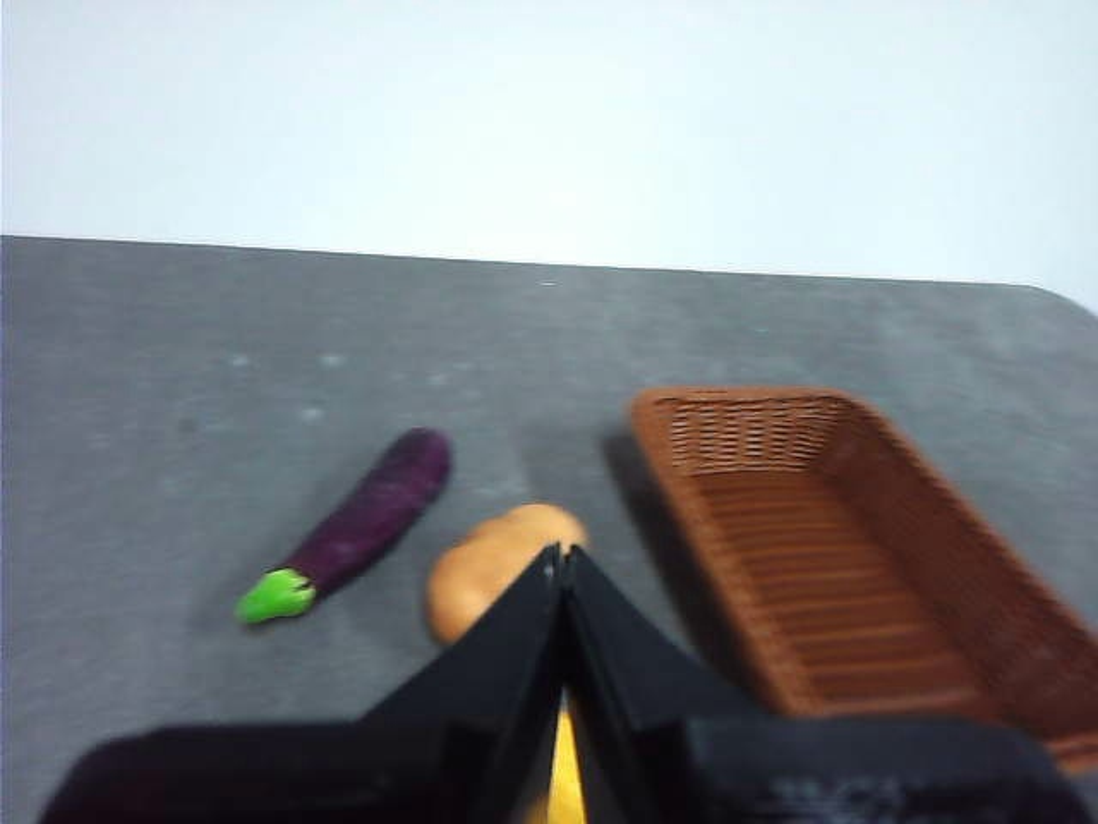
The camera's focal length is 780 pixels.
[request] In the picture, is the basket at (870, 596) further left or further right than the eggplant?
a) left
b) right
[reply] b) right
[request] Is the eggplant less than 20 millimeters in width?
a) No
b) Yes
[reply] a) No
